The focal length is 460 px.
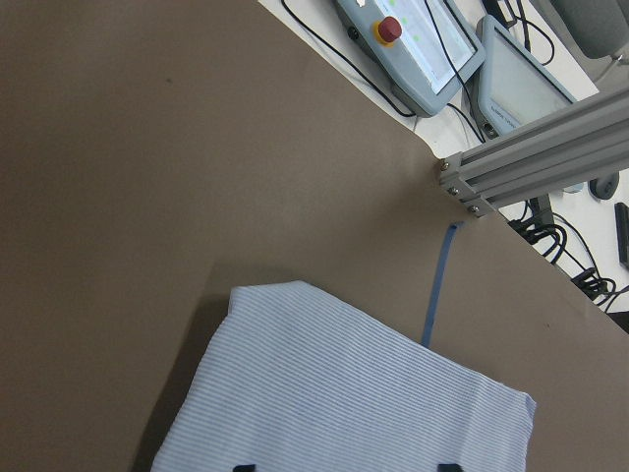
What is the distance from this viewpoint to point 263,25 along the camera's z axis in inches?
14.21

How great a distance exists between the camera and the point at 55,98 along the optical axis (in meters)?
0.255

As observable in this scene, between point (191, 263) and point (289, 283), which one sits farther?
point (289, 283)

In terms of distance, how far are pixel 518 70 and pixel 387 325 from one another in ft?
2.068

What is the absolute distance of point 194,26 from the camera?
321 millimetres

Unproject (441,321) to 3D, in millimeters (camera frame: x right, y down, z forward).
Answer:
(112, 73, 404)

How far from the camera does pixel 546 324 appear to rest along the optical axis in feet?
1.678

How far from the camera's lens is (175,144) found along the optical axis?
0.958 feet

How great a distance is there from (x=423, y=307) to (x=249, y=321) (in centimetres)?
17.1

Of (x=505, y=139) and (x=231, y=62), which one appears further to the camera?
(x=505, y=139)

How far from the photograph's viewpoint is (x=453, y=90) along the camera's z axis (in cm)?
64.1

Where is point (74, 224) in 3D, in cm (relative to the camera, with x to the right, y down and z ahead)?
(-13.0, -0.7, 24.6)

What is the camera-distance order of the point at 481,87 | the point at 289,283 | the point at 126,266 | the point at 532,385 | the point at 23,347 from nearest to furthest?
the point at 23,347
the point at 126,266
the point at 289,283
the point at 532,385
the point at 481,87

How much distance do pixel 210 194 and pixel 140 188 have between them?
4.5cm

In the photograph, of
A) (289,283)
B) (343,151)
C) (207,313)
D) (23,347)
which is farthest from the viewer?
(343,151)

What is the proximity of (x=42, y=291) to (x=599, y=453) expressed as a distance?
1.925ft

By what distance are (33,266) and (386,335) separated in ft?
0.792

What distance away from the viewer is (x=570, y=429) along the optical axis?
1.619ft

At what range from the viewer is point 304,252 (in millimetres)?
333

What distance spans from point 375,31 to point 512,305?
1.191 feet

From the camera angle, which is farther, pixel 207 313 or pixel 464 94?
pixel 464 94

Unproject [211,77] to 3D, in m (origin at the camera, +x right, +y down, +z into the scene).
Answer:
(-0.072, -0.113, 0.321)

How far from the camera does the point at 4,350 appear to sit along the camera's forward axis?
0.215 m
